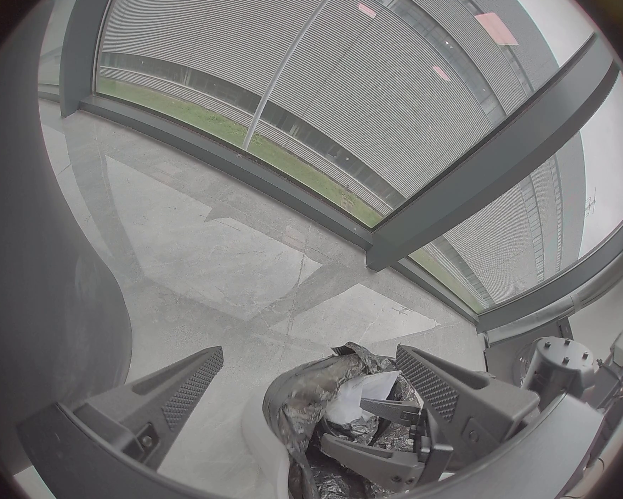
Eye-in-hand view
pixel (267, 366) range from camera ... 34 centimeters
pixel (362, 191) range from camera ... 70 centimeters
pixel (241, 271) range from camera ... 42 centimeters
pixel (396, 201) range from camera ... 66 centimeters
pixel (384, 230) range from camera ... 69 centimeters
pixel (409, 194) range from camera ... 62 centimeters
